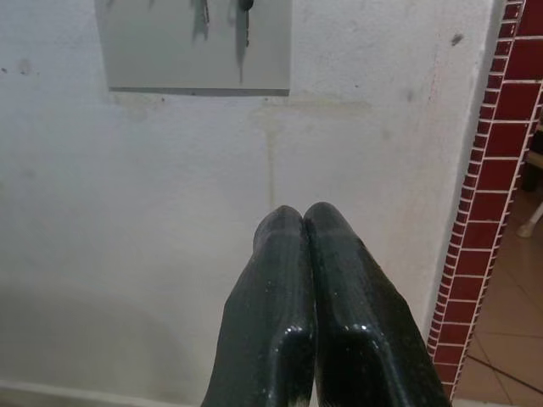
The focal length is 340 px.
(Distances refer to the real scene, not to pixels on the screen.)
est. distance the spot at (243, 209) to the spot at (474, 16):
0.430 m
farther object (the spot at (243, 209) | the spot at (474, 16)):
The spot at (243, 209)
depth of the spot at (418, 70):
0.468 m
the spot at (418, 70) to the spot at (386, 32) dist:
0.068 m
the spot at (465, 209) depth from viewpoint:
0.524 m
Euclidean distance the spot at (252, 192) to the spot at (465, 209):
0.336 m
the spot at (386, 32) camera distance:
0.457 m
